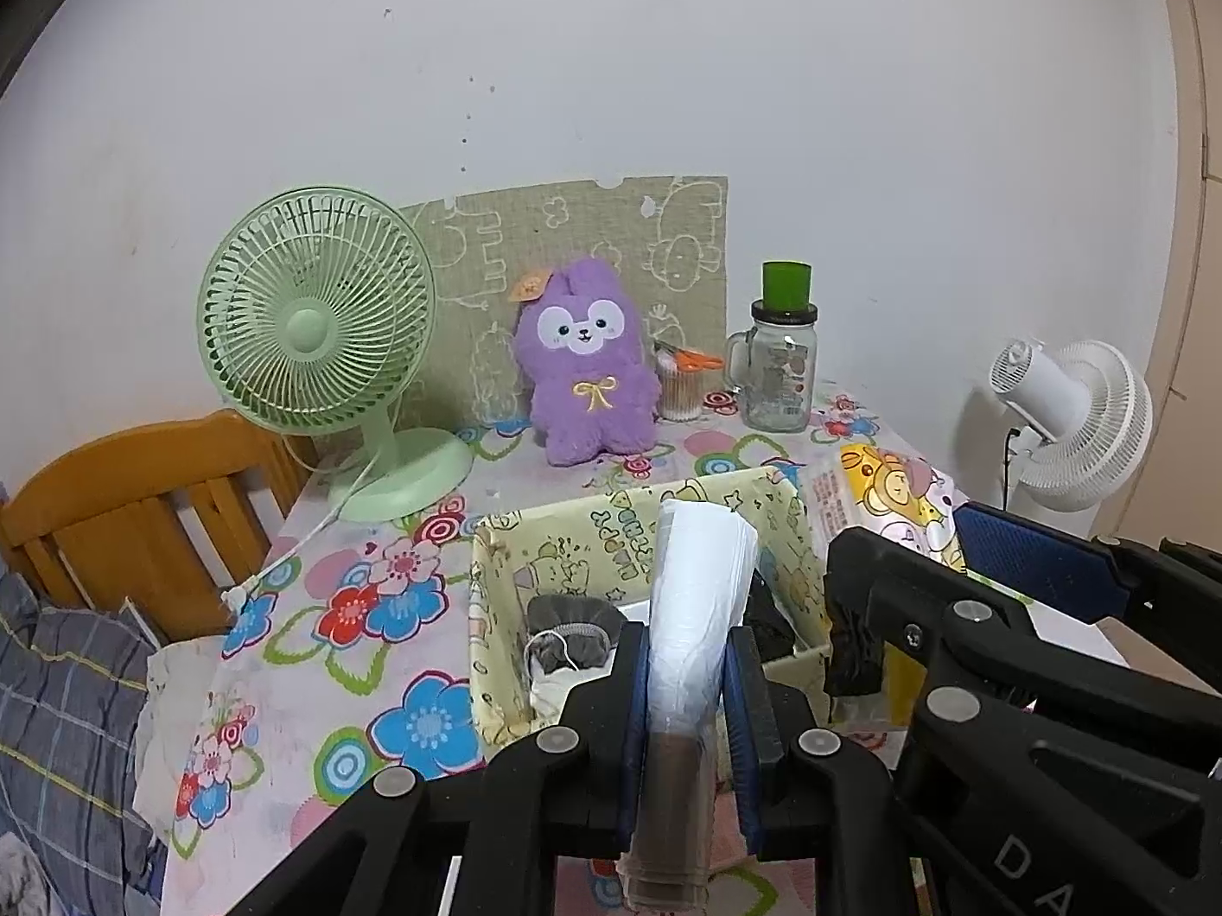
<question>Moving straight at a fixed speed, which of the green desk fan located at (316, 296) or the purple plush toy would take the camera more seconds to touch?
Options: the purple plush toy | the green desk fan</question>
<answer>the purple plush toy</answer>
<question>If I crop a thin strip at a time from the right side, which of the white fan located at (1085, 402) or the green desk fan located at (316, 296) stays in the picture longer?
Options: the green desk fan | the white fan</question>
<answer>the green desk fan</answer>
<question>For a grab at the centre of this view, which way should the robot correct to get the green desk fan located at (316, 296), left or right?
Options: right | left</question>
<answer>left</answer>
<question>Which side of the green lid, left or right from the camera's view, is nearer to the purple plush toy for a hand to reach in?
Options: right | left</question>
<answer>left</answer>
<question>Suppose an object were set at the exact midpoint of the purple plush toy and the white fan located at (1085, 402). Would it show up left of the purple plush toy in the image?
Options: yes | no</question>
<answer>no</answer>
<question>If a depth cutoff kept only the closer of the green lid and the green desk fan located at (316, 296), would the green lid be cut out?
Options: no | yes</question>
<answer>yes</answer>
